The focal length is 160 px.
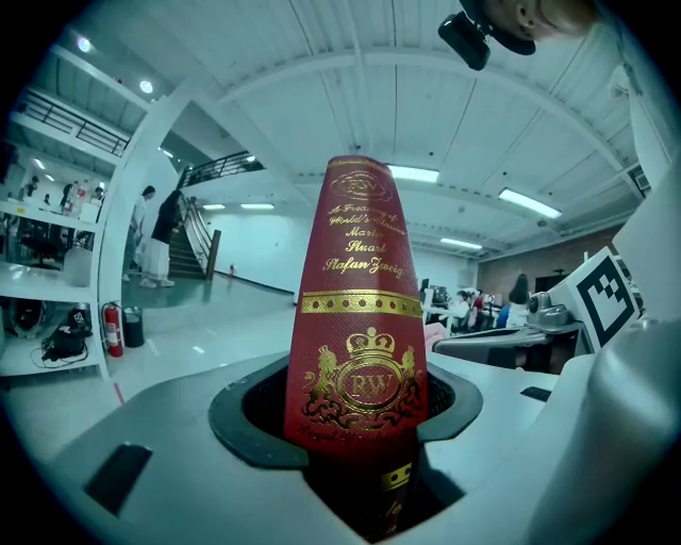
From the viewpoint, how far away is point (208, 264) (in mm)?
3146

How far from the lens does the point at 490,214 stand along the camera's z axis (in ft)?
8.481

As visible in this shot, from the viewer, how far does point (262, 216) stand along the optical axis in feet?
14.373

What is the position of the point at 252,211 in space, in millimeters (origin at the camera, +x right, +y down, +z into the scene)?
(-2853, -1874, 4459)

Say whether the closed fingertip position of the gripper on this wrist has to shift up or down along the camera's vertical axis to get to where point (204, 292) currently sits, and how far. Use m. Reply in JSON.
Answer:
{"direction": "down", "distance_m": 0.336}

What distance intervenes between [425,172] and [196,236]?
5559 mm

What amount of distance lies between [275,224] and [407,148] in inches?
148.68

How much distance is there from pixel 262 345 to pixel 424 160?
3.241m

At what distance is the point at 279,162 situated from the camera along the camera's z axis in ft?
7.726

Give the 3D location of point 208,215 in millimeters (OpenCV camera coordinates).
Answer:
(-5173, -2120, 4862)

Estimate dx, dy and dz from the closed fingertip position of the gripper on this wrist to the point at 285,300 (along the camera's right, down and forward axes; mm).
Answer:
(-1482, 692, 3776)

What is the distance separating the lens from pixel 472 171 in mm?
1738

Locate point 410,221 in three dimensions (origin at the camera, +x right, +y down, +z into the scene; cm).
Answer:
(181.0, -135.5, 413.2)

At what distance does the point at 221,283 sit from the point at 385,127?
4497 millimetres

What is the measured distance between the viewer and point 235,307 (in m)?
2.573

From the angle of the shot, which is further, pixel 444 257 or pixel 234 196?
pixel 444 257

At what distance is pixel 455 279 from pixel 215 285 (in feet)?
22.719

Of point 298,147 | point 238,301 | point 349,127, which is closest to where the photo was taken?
point 349,127

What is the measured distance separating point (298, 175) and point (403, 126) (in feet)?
7.110

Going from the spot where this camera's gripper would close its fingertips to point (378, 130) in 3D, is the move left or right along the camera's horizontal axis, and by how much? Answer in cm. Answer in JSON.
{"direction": "right", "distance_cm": 40.6}

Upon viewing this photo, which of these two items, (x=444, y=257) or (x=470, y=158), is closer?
(x=470, y=158)

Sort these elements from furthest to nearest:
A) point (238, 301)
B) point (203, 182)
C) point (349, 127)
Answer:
point (203, 182) > point (238, 301) > point (349, 127)

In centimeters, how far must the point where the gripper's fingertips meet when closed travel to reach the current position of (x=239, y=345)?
203.0

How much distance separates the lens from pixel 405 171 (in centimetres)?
172.7

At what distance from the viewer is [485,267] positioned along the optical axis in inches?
173.39

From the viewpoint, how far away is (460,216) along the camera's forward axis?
3.114m

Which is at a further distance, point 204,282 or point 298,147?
point 204,282
